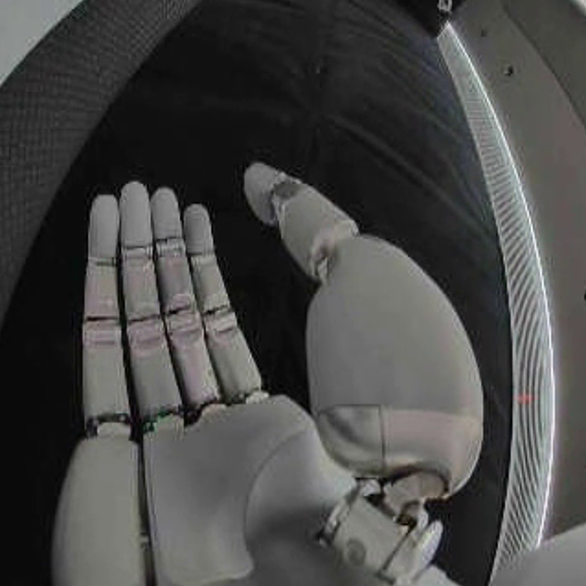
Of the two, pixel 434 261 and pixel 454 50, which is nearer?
pixel 434 261

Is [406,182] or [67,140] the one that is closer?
[67,140]

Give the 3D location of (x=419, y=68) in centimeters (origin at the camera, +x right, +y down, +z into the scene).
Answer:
(93.6, -122.5, 131.5)

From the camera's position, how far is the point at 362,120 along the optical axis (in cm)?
89.9

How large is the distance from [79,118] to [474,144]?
217.0cm

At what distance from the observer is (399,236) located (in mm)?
854

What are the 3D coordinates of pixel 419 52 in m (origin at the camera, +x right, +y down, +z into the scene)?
(1.053, -1.472, 1.419)

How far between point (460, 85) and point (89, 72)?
2.560m

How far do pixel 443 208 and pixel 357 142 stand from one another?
519mm

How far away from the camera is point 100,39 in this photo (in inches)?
5.41

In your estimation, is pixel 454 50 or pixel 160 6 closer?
pixel 160 6

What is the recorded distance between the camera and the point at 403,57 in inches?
48.90

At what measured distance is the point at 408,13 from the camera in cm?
160.3

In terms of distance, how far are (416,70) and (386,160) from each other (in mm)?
966

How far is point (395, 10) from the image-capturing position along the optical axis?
1.487 meters

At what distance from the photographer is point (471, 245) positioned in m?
1.080

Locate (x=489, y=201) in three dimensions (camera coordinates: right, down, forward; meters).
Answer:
(1.343, -0.446, 1.321)

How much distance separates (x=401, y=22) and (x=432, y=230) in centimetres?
168.7

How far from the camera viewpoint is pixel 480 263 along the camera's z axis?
1.094 m

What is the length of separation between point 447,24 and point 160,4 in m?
2.979

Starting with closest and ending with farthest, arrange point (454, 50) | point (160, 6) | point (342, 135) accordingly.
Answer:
point (160, 6) → point (342, 135) → point (454, 50)

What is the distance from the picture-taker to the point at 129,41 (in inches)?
7.22

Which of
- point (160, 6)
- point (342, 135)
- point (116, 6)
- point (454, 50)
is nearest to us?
point (116, 6)
